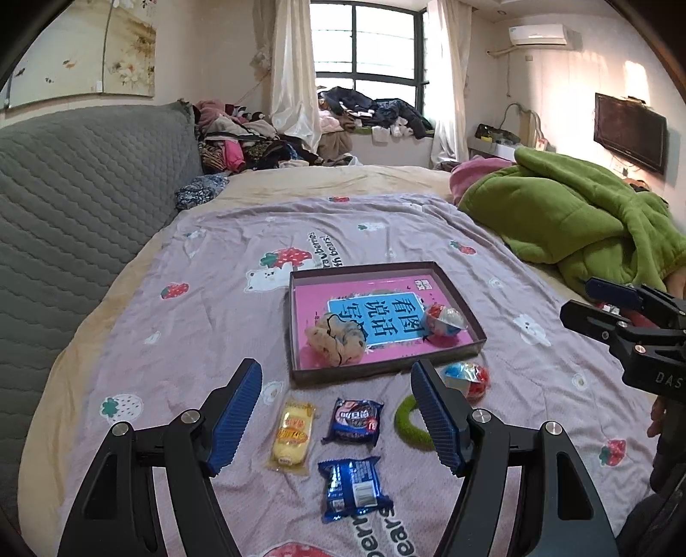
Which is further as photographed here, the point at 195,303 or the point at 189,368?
the point at 195,303

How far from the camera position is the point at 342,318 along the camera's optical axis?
449 mm

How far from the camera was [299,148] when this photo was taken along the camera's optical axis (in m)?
1.968

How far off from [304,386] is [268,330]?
0.123 metres

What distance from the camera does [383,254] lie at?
2.012ft

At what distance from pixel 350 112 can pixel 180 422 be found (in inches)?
119.71

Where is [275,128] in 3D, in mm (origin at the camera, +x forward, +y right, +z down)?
(1897, -542, -1413)

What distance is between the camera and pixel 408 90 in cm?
263.8

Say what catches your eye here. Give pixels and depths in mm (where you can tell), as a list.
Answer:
- green blanket (579,219)
- foil egg (444,319): 382 mm
- yellow snack pack (292,433): 268 mm
- beige scrunchie (337,341): 330 mm
- shallow box (300,364): 366 mm
- grey quilted headboard (77,206)

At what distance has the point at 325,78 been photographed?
2456 mm

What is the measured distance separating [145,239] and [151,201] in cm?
17.9

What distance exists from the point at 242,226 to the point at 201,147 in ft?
3.923

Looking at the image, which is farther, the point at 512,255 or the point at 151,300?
the point at 512,255

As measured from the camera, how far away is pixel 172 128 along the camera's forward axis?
0.990 metres

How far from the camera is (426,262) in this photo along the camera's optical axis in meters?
0.534

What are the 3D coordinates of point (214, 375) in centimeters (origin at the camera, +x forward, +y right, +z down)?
(34.5, -18.3, 11.9)

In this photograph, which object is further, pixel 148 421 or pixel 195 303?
pixel 195 303

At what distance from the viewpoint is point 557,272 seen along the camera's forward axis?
577 mm
